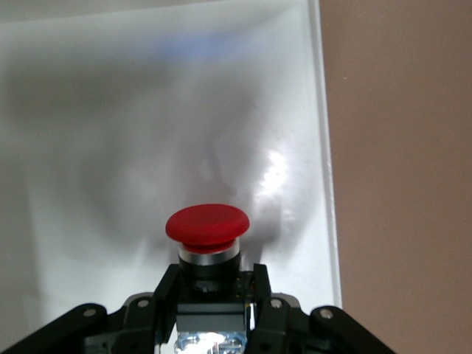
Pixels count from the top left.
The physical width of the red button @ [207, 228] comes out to 3.8 centimeters.
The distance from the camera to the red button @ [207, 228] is 12.8 centimeters.
